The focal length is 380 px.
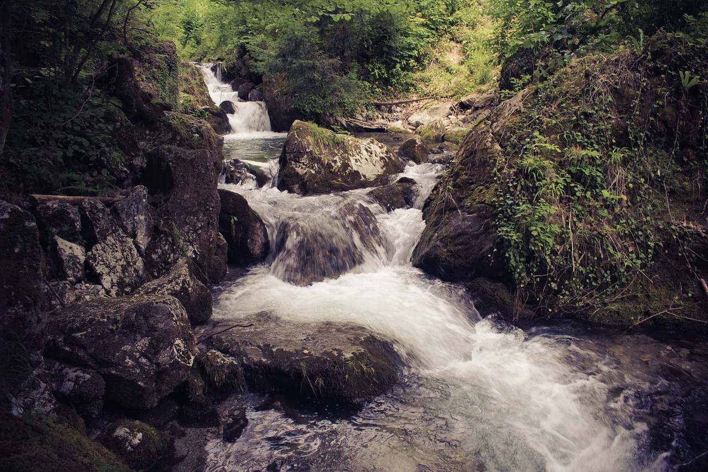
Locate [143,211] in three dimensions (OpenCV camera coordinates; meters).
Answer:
(-2.82, -0.33, 5.12)

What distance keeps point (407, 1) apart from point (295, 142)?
14.7 ft

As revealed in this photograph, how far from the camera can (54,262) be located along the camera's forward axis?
3.91 m

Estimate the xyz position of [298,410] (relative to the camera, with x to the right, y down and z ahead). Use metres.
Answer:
(-0.54, 1.72, 3.77)

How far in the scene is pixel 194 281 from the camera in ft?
16.4

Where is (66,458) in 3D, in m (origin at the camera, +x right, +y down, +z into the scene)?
(-1.58, 1.23, 2.10)

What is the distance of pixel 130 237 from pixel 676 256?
7199 mm

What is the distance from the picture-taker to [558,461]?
10.9ft

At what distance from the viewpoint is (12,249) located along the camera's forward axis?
2.58m

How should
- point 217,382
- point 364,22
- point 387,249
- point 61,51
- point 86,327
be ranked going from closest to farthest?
point 86,327, point 217,382, point 61,51, point 387,249, point 364,22

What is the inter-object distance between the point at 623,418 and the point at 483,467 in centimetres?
162

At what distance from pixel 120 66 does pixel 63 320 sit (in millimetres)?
4637

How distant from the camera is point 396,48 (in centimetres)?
2002

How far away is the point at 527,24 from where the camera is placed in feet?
25.6

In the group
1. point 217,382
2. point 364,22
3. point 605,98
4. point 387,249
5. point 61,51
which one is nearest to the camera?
point 217,382

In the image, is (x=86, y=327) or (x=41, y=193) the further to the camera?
(x=41, y=193)

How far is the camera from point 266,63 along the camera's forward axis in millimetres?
15219

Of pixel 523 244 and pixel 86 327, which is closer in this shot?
pixel 86 327

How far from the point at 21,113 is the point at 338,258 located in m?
4.78

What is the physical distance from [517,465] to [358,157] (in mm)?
7931

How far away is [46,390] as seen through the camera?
2.80m

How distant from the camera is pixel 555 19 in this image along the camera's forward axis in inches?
299

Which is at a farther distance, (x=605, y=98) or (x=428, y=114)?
(x=428, y=114)
